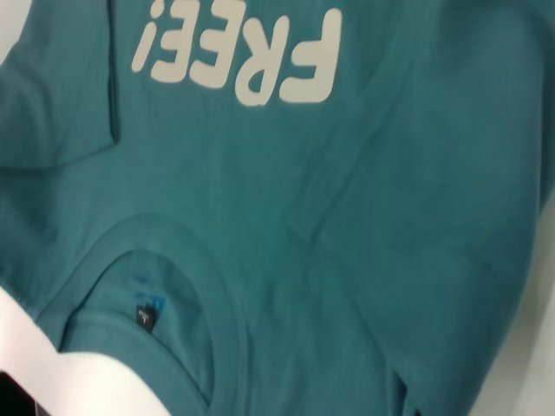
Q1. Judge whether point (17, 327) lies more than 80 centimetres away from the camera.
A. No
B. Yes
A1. A.

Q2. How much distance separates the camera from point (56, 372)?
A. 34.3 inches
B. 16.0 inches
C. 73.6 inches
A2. B.

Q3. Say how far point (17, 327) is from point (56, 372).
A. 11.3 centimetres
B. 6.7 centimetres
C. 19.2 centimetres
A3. B.

